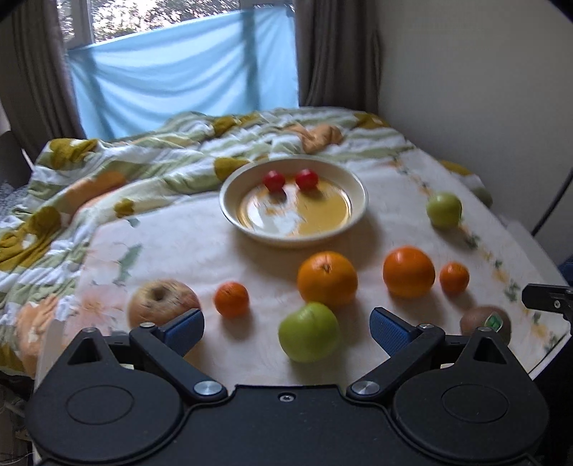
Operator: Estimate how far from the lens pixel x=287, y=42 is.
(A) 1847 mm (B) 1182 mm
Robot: B
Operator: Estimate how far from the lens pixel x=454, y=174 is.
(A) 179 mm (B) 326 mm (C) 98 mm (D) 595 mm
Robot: D
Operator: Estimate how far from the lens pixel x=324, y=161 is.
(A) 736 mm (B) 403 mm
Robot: B
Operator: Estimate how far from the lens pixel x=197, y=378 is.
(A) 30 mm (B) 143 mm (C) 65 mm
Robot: C
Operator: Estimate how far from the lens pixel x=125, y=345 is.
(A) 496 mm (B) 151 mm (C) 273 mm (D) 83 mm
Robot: D
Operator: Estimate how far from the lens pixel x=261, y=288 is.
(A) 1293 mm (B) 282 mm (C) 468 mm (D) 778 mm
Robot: B
